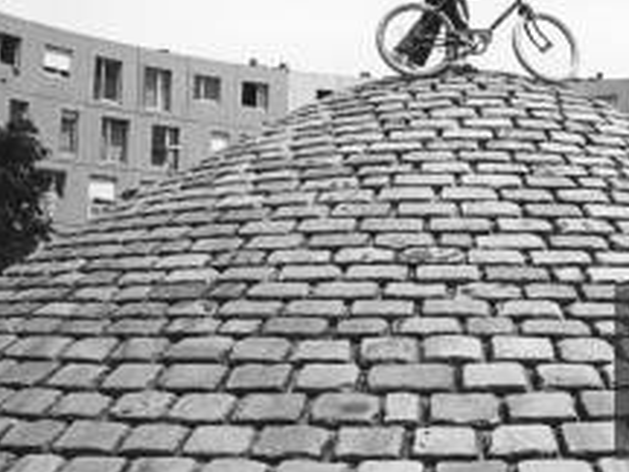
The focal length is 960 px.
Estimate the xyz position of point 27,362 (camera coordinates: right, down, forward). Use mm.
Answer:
(-1426, 631, 5162)

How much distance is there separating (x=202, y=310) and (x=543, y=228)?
6.13 ft

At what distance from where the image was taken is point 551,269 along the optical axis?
16.0 feet

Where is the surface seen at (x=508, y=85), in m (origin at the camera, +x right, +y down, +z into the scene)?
(1.46, -1.13, 7.02)

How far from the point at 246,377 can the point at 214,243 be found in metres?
1.37

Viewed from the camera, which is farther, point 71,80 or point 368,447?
point 71,80

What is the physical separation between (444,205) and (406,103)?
1.54m

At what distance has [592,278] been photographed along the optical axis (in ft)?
15.7

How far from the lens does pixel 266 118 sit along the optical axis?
44676 millimetres

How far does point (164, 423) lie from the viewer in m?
4.36

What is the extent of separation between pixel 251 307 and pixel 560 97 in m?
3.23

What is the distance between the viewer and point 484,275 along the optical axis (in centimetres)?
485

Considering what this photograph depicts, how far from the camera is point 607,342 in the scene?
4409 millimetres

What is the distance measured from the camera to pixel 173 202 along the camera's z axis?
21.5 feet

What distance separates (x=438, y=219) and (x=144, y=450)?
6.55 ft

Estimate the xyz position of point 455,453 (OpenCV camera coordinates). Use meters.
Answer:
(0.58, 0.88, 3.91)

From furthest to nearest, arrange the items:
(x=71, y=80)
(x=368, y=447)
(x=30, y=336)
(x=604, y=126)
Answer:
(x=71, y=80), (x=604, y=126), (x=30, y=336), (x=368, y=447)

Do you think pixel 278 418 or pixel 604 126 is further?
pixel 604 126

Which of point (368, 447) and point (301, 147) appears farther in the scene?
point (301, 147)

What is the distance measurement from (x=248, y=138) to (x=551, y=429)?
3.88 meters

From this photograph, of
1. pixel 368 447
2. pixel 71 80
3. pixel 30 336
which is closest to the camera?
pixel 368 447

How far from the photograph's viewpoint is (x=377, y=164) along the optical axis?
5943 mm

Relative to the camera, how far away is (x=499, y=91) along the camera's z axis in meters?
6.84
